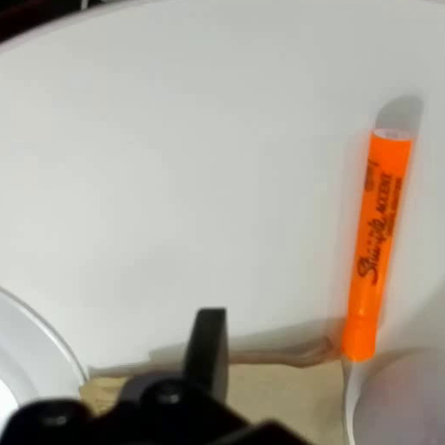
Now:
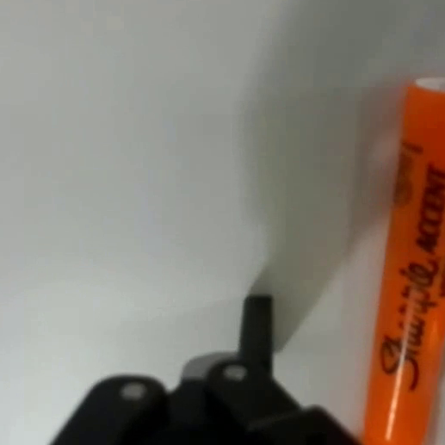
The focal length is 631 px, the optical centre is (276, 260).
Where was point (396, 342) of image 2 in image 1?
[365, 259]
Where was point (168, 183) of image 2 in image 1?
[247, 176]
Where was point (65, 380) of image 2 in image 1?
[181, 287]
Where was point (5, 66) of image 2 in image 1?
[168, 118]
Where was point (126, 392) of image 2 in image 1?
on the gripper
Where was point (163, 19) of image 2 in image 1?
[251, 94]
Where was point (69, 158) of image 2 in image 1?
[196, 164]
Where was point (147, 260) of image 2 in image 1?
[233, 217]
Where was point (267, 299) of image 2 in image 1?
moved
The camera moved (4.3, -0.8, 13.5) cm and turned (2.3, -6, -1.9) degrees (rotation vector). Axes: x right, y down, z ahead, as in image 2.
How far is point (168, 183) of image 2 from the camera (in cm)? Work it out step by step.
Match in image 1: (247, 176)
Lens distortion: small
Without the rotation = (247, 176) rotated by (-2.3, 6, 1.9) degrees = (315, 202)
Shift in x = 315 − 168 = 147 px
Pixels from centre = 315 − 276 = 39 px
Depth = (focal length × move right − pixels from centre × move ahead) / shift = (631 × 4.3 − 39 × 13.5) / 147 = (2713.3 − 526.5) / 147 = 2186.8 / 147 = 14.9 cm
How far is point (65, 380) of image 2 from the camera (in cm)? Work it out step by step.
Match in image 1: (181, 287)
Lens distortion: small
Without the rotation = (181, 287) rotated by (-2.3, 6, 1.9) degrees = (246, 310)
Shift in x = 246 − 65 = 181 px
Pixels from centre = 246 − 276 = -30 px
Depth = (focal length × move right − pixels from centre × move ahead) / shift = (631 × 4.3 − (-30) × 13.5) / 181 = (2713.3 − (-405)) / 181 = 3118.3 / 181 = 17.2 cm
